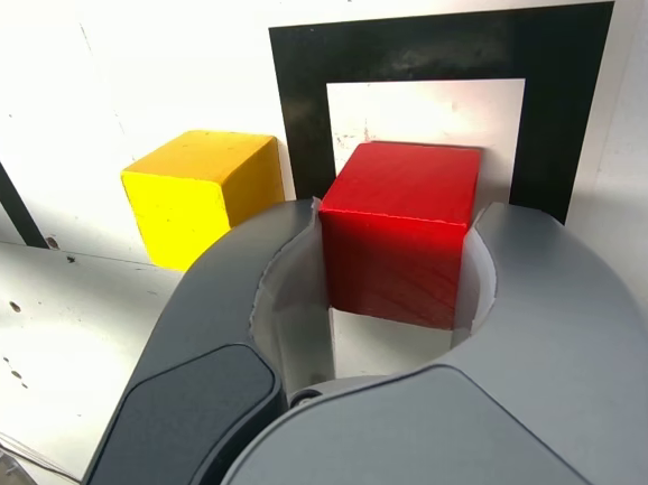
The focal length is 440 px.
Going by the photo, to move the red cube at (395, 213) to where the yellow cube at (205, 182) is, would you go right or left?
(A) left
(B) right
A
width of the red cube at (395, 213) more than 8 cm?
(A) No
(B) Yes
A
